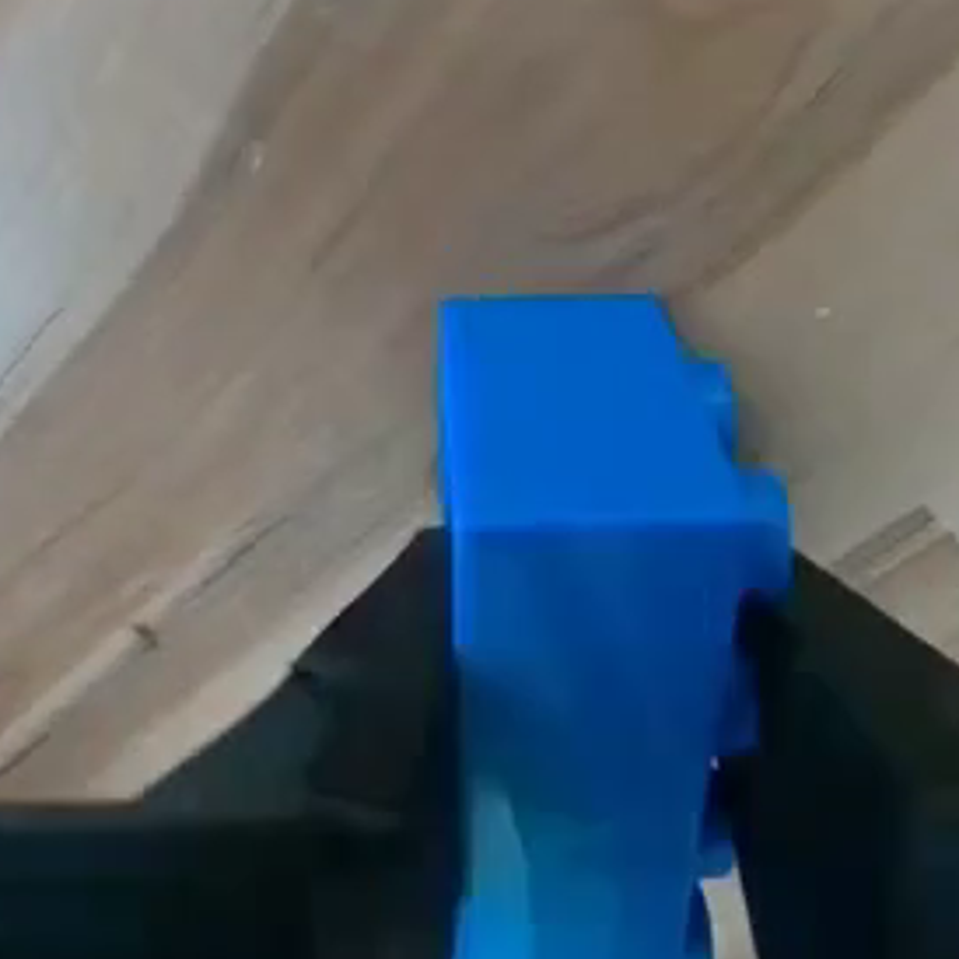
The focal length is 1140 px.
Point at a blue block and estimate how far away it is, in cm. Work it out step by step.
Position in the image: (614, 530)
Opposite edges: (456, 652), (733, 652)
Size in the image = 733 - 456 = 277 px
True size ≈ 2.0 cm
Depth = focal length * true size / size in the image = 1140 * 2.0 / 277 = 8.2 cm
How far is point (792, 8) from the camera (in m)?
0.085
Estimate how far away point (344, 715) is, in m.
0.069
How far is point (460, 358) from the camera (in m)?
0.093
